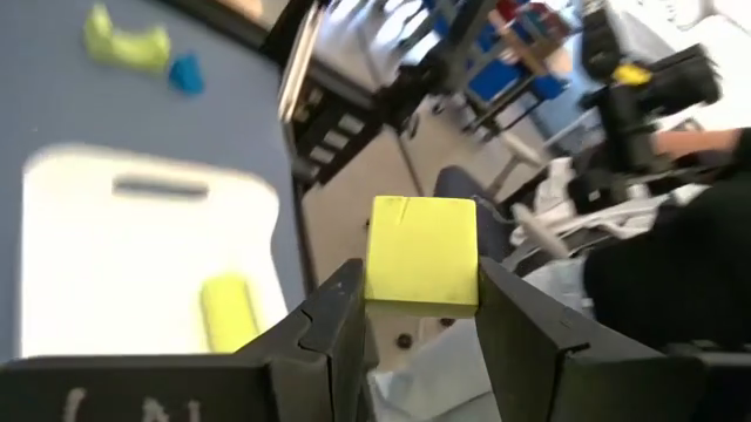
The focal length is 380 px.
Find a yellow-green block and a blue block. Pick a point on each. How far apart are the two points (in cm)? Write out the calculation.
Yellow-green block: pixel (420, 267), depth ≈ 9.9 cm
Blue block: pixel (185, 80), depth ≈ 37.7 cm
Offset in the image plane ≈ 25.2 cm
Depth offset = 37.7 - 9.9 = 27.8 cm
Total distance = √(offset in the image plane² + depth offset²) = √(25.2² + 27.8²) = 37.5 cm
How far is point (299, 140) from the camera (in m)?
0.64
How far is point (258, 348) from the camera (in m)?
0.06
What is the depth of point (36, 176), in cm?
17.8
